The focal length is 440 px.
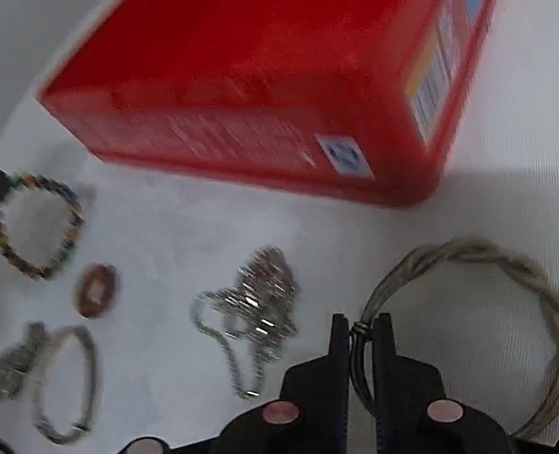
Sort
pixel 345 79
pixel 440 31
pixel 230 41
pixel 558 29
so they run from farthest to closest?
pixel 230 41, pixel 558 29, pixel 440 31, pixel 345 79

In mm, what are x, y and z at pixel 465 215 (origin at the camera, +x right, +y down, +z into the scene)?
(64, -4, 143)

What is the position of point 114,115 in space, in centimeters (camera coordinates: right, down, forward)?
(-8.3, -5.3, 20.3)

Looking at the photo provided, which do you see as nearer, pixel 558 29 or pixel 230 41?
pixel 558 29

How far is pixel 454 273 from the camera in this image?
135 mm

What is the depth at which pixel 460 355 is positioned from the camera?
121mm

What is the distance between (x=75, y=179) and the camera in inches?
12.02

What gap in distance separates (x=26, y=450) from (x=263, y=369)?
171mm

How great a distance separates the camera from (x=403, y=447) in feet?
0.232

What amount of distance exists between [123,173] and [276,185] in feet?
0.427

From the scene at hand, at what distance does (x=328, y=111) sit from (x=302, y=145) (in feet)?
0.081

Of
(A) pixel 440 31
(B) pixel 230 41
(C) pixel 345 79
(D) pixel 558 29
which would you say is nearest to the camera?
(C) pixel 345 79

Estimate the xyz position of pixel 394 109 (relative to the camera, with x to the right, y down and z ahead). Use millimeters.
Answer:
(33, -34, 120)

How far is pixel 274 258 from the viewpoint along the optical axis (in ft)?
0.577

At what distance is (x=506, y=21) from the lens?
0.179 m

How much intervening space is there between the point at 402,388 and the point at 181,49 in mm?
319

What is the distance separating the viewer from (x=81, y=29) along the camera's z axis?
574mm

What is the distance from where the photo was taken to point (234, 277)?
18.2cm

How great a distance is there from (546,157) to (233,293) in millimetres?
133

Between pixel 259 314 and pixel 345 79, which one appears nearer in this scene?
pixel 345 79

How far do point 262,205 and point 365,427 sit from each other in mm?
105

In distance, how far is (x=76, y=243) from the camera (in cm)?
26.1

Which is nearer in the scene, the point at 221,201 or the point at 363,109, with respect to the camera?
the point at 363,109
